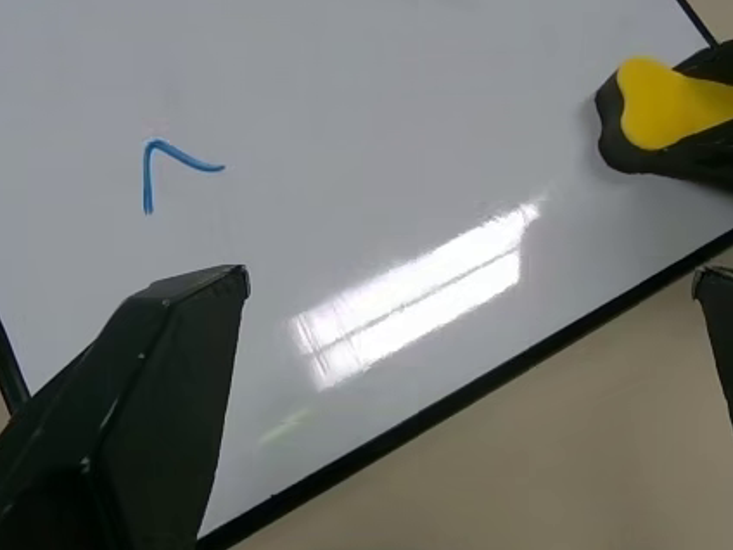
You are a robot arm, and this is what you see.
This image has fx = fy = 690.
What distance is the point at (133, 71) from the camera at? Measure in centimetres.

19.7cm.

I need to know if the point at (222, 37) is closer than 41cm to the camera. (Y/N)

Y.

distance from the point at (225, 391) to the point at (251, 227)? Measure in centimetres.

9.7cm.

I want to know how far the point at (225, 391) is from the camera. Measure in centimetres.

9.7cm.

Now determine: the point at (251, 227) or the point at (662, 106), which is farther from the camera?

The point at (662, 106).

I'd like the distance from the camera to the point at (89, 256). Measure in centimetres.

17.5cm.

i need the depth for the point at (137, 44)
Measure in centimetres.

20.0cm.

